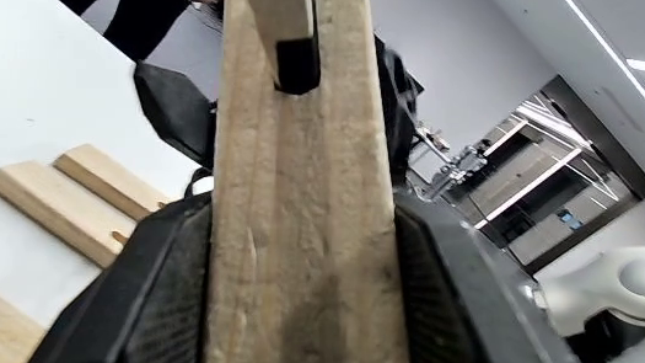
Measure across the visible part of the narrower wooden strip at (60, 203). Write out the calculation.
Real span ≈ 4.5 cm
Opposite edges: (45, 227), (75, 183)
Span in the image = √((75 - 45)² + (227 - 183)²) = 53 px
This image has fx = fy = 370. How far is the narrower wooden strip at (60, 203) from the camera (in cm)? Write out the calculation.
Distance from the camera = focal length · real span / span in the image = 370 · 4.5 / 53 = 31.4 cm
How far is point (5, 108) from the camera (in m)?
0.365
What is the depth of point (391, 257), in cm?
7.5
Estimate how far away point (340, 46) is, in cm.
9.2
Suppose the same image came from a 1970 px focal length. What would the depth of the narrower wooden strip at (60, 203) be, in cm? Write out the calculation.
Distance from the camera = focal length · real span / span in the image = 1970 · 4.5 / 53 = 167.3 cm
